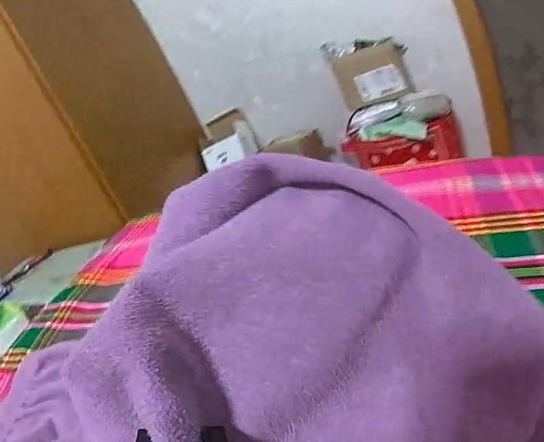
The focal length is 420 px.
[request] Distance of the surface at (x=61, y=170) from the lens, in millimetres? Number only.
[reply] 1034
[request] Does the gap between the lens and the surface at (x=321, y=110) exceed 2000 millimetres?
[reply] No
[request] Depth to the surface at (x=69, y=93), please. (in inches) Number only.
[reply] 38.3
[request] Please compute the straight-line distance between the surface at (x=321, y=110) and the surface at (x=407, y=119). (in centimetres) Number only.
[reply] 36.7
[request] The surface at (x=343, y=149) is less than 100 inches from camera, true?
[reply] Yes
